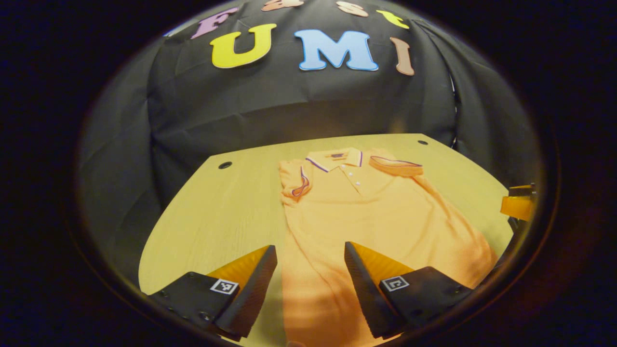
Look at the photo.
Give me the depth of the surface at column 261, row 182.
16.1 inches

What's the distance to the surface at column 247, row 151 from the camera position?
25.7 inches

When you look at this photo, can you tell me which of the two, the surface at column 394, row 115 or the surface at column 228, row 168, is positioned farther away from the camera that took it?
the surface at column 394, row 115

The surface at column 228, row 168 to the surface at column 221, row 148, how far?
11.0 inches

